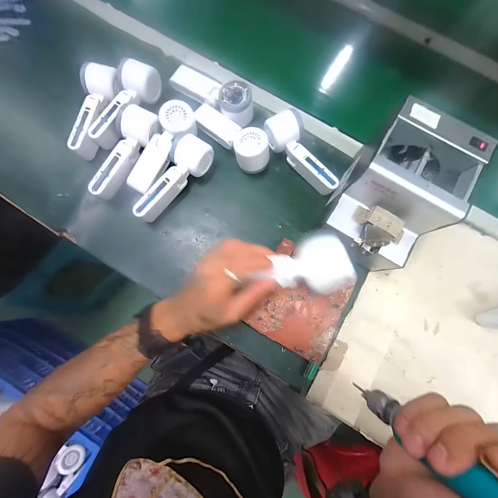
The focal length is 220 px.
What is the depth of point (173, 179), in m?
0.352
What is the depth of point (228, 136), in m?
0.365
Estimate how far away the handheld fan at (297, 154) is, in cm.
38.7
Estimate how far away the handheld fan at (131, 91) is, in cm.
38.9
